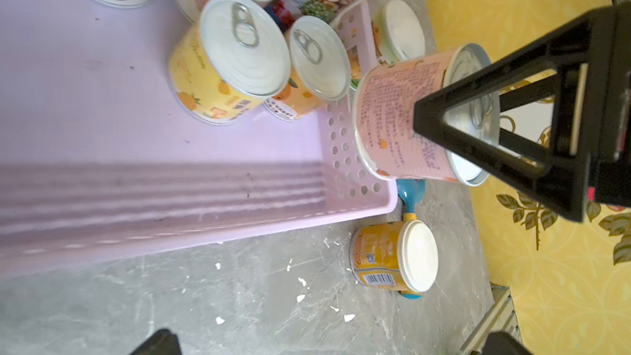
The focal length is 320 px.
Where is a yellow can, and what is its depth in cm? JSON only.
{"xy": [230, 65], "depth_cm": 22.3}
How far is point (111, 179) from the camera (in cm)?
21.4
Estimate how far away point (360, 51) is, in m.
0.321
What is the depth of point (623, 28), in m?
0.099
